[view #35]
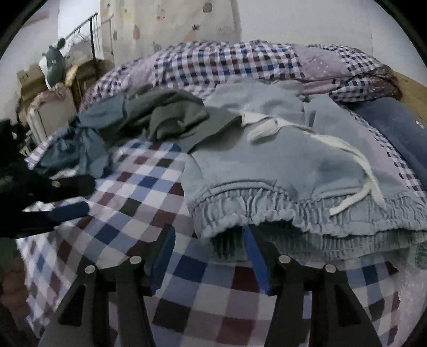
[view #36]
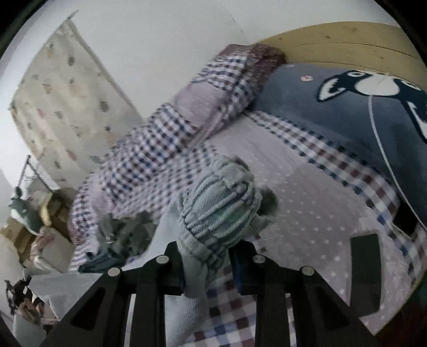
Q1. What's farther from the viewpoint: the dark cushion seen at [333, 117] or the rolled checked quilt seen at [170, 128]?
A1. rolled checked quilt

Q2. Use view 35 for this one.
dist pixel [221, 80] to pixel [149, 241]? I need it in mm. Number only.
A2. 687

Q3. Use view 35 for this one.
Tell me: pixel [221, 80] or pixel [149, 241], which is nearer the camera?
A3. pixel [149, 241]

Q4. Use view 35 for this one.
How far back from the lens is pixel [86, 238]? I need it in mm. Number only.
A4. 142

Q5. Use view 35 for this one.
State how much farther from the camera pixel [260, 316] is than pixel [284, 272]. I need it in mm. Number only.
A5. 33

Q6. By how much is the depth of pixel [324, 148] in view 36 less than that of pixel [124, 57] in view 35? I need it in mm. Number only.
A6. 533

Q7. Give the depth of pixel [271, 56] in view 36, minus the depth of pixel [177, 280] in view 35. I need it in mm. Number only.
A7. 525

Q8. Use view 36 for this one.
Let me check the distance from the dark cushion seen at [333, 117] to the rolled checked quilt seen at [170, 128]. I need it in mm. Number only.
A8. 715

